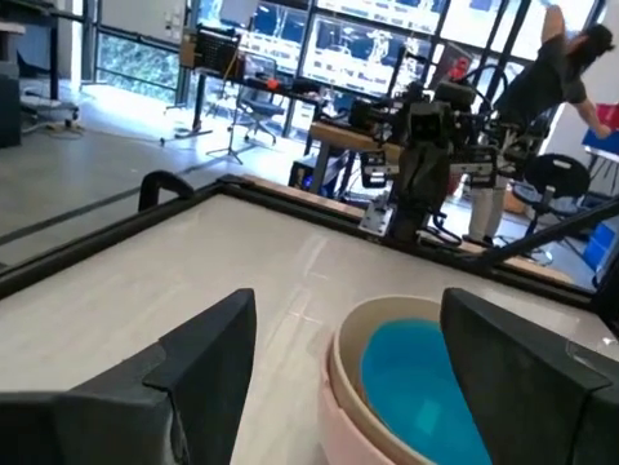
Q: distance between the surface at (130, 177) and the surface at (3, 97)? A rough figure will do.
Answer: Somewhere around 1.0 m.
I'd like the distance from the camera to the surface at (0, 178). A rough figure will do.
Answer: The depth is 2.6 m.
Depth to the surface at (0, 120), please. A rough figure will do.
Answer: The camera is 3.1 m from the surface at (0, 120).
